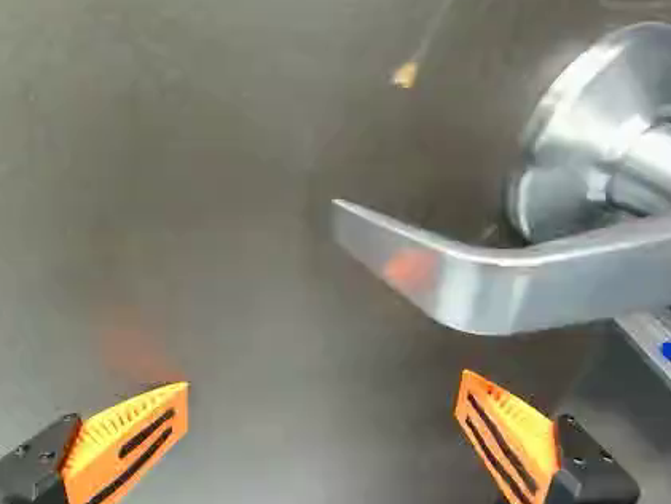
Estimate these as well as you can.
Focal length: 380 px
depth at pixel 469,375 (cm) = 17.9
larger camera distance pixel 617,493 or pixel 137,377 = pixel 137,377
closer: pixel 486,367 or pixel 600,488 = pixel 600,488
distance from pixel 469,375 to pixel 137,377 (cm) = 14.8
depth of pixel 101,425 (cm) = 12.5
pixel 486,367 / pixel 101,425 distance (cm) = 19.5
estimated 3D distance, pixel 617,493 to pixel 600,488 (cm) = 0.4
